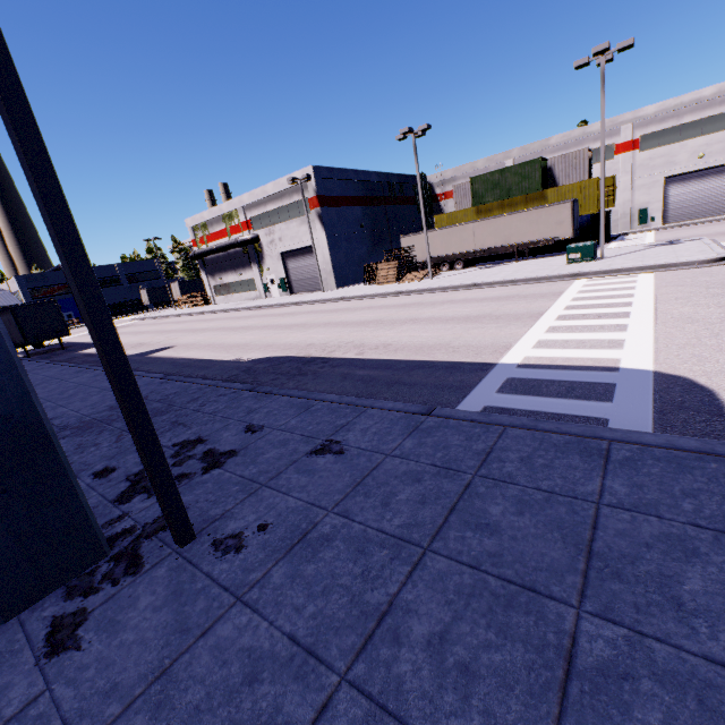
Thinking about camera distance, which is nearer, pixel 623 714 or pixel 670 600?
pixel 623 714

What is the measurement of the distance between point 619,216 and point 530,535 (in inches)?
1807

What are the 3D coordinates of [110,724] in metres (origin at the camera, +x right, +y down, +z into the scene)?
(-1.74, 2.50, 2.50)

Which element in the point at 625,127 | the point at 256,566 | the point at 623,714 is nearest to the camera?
the point at 623,714

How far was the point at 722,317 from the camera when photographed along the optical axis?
8.70m

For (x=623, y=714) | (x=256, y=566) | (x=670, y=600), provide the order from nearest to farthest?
(x=623, y=714), (x=670, y=600), (x=256, y=566)

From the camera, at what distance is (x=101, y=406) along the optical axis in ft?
33.9

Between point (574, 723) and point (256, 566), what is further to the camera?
point (256, 566)

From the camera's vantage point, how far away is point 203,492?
200 inches

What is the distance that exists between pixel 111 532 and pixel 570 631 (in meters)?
5.05

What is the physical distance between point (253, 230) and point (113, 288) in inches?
2040

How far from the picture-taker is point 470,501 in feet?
12.9

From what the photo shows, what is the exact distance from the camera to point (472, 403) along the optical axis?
6766mm

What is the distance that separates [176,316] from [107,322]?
43683mm

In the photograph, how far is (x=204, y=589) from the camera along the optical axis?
3.46 m

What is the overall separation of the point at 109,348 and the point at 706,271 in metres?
19.0

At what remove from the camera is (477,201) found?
35406mm

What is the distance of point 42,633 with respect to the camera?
3.31 meters

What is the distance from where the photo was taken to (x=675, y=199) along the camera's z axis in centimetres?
3528

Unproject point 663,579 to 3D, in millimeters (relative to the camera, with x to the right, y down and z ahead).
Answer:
(2285, 1648, 2754)

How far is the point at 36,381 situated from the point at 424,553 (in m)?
20.0

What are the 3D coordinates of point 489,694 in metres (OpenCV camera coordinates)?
(0.80, 2.08, 2.27)

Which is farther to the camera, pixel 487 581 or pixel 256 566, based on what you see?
pixel 256 566
